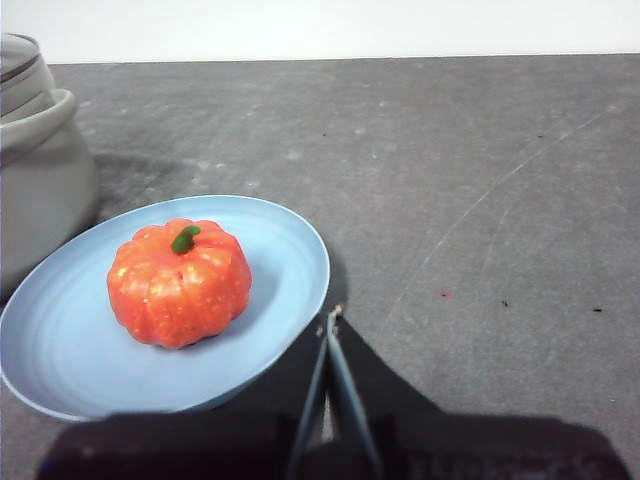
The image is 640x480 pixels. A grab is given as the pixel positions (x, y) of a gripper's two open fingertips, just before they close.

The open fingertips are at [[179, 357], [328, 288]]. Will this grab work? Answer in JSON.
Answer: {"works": false, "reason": "misses"}

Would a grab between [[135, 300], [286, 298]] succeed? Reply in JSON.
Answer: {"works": false, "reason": "finger_hits_object"}

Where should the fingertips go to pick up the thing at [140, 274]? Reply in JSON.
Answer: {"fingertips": [[102, 310], [253, 256]]}

